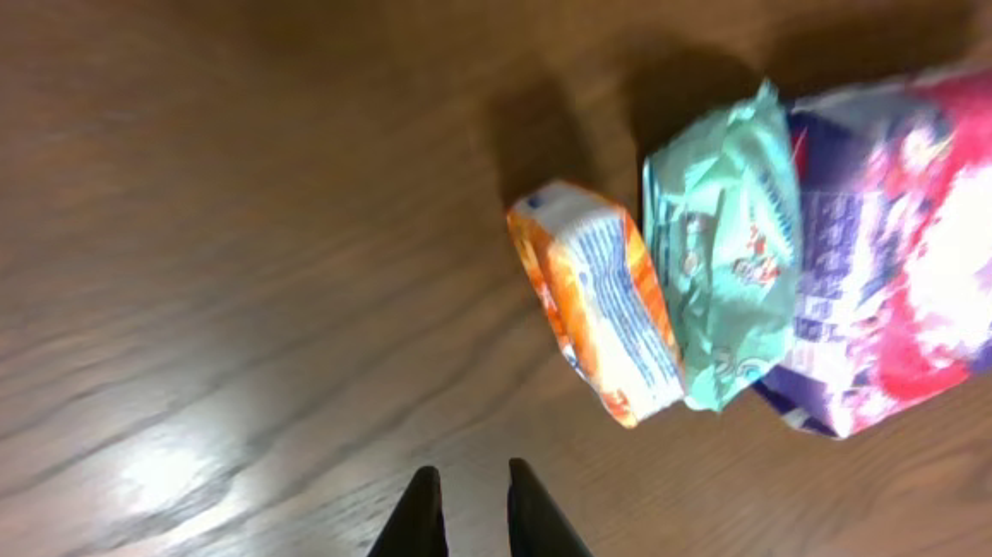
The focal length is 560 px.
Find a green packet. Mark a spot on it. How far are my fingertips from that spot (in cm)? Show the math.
Where the fingertips would meet: at (459, 510), depth: about 9.5 cm
Green packet: at (723, 194), depth: about 18.4 cm
Ahead = object depth - fingertip depth = 18.4 - 9.5 = 8.9 cm
Right of the fingertips: about 8.8 cm
Down from the fingertips: about -7.2 cm
Straight-line distance = sqrt(ahead^2 + right^2 + down^2) = sqrt(8.9^2 + 8.8^2 + (-7.2)^2) = 14.4 cm
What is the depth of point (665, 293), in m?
0.208
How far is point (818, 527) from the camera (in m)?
0.327
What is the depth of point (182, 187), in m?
0.165
